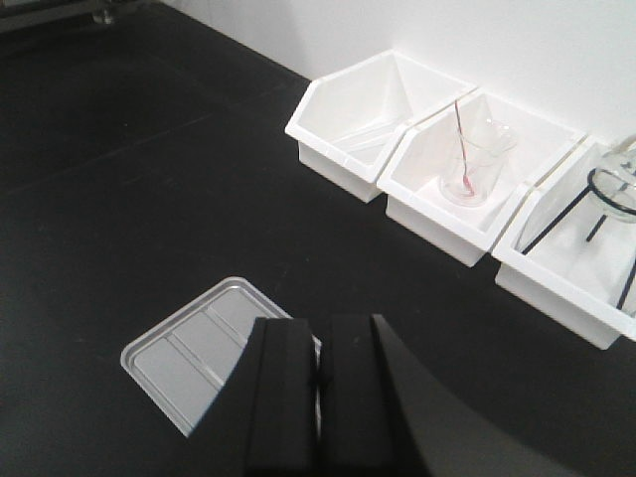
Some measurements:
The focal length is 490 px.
How much distance separates the camera from pixel x=497, y=136, in cm? Answer in JSON.
Answer: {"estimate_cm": 63.1}
Would you say pixel x=278, y=195 lies more than 100 cm from where the camera is? Answer in JSON.
Answer: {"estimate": false}
Give a pixel on the silver tray, and its distance along the optical axis in cm. Answer in JSON.
Answer: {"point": [190, 349], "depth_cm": 46.6}
